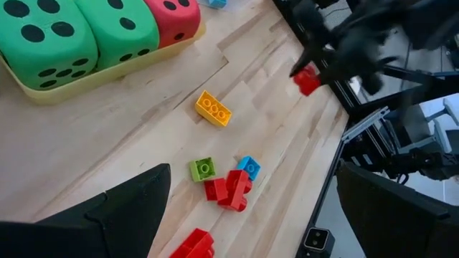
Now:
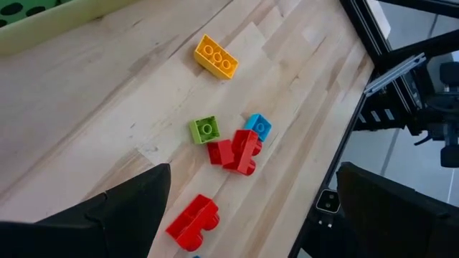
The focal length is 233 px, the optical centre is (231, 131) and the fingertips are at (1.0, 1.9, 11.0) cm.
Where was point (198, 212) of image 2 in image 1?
[195, 243]
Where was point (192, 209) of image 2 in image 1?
[190, 242]
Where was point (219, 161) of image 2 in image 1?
[214, 197]
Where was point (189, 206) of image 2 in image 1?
[187, 238]
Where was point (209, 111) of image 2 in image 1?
[207, 153]
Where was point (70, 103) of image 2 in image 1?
[91, 144]
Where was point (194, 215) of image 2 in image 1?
[192, 246]
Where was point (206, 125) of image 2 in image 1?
[204, 165]
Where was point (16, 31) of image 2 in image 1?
[65, 89]
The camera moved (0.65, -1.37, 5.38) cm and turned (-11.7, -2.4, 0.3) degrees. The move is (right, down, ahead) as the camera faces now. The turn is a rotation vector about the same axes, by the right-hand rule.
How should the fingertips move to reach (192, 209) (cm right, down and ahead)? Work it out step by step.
Match in image 1: (190, 242)
Lens distortion: small
Corrected for the turn = (190, 242) rotated by (11.7, 2.4, -0.3) degrees = (203, 188)
Disparity in y = 188 − 209 = -21 px
Pixels from centre = 188 − 131 = 57 px
Depth = (focal length × move down − pixels from centre × move ahead) / disparity = (233 × (-1.37) − 57 × 5.38) / (-21) = (-319.21 − 306.66) / (-21) = -625.87 / (-21) = 29.8 cm
Right of the camera = (x − centre x) × depth / focal length = (192 − 231) × 29.8 / 233 = -5.0 cm
Down from the camera = (y − centre y) × depth / focal length = (209 − 131) × 29.8 / 233 = 10.0 cm
Offset = (right, down, depth) − fingertips = (-5.0, 10.0, 29.8) − (1.0, 1.9, 11.0) = (-6.0, 8.1, 18.8) cm
Between the fingers? no
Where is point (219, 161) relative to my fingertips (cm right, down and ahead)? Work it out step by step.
Match in image 1: (214, 197)
Lens distortion: small
Corrected for the turn = (214, 197) rotated by (11.7, 2.4, -0.3) degrees = (224, 148)
Disparity in y = 148 − 161 = -13 px
Pixels from centre = 148 − 131 = 17 px
Depth = (focal length × move down − pixels from centre × move ahead) / disparity = (233 × (-1.37) − 17 × 5.38) / (-13) = (-319.21 − 91.46) / (-13) = -410.67 / (-13) = 31.6 cm
Right of the camera = (x − centre x) × depth / focal length = (219 − 231) × 31.6 / 233 = -1.6 cm
Down from the camera = (y − centre y) × depth / focal length = (161 − 131) × 31.6 / 233 = 4.1 cm
Offset = (right, down, depth) − fingertips = (-1.6, 4.1, 31.6) − (1.0, 1.9, 11.0) = (-2.6, 2.2, 20.6) cm
Between the fingers? no
